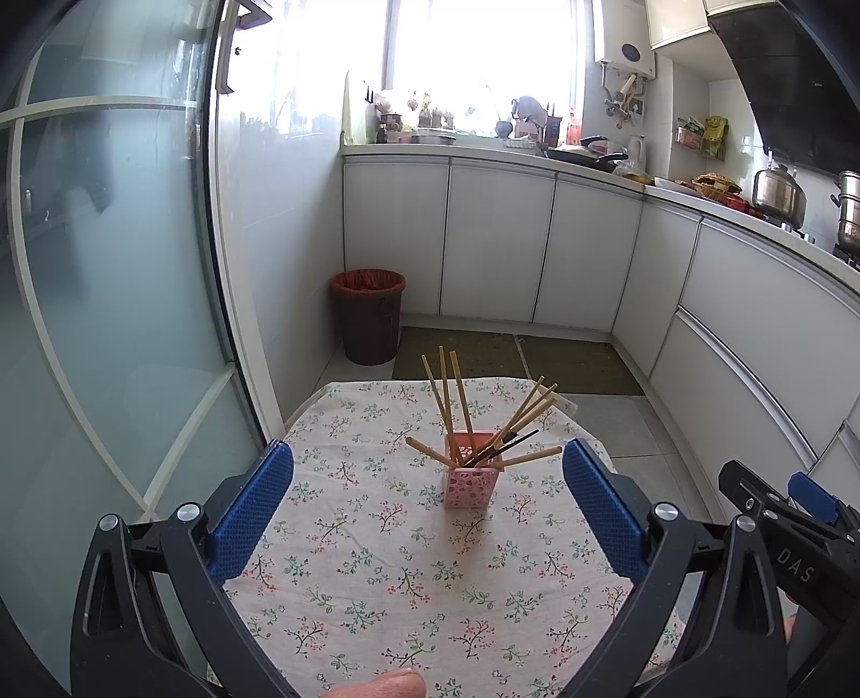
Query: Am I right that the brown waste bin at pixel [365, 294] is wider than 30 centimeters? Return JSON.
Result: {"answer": false}
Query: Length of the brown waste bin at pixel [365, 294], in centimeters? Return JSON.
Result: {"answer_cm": 37}
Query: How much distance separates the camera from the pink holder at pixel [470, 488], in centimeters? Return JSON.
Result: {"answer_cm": 44}
